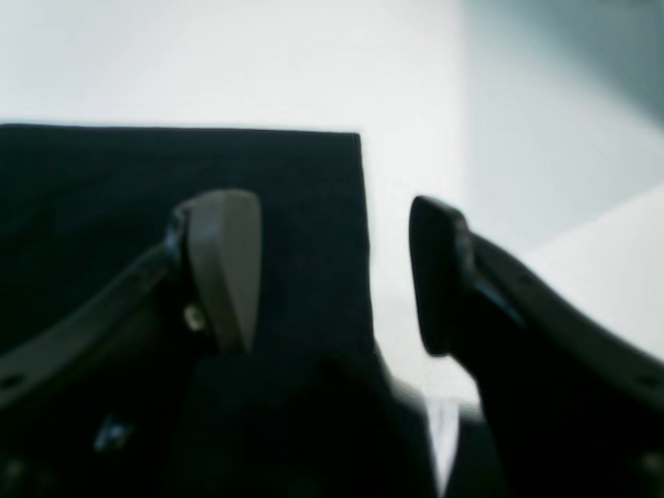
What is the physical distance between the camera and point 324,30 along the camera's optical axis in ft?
0.689

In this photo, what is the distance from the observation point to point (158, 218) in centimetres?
17.6

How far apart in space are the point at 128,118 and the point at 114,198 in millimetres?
43

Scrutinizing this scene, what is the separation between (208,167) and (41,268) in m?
0.085

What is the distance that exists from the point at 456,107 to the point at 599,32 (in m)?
0.111

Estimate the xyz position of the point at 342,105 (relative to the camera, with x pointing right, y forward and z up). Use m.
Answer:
(0.005, 0.200, 0.076)

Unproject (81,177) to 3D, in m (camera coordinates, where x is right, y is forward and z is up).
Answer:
(-0.117, 0.177, 0.034)

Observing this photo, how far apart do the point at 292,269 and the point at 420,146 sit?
93 mm

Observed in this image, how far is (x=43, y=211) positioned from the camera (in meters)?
0.172

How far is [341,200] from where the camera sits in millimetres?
188

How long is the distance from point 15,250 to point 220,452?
0.414ft

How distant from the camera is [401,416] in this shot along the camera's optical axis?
17.1 centimetres

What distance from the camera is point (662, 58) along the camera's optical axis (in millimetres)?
228

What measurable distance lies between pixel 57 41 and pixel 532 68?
25.8 cm

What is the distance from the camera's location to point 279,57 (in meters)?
0.203

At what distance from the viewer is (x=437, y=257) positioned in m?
0.092

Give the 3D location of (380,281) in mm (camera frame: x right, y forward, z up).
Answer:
(23, 183, -16)

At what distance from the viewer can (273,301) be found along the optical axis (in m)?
0.174
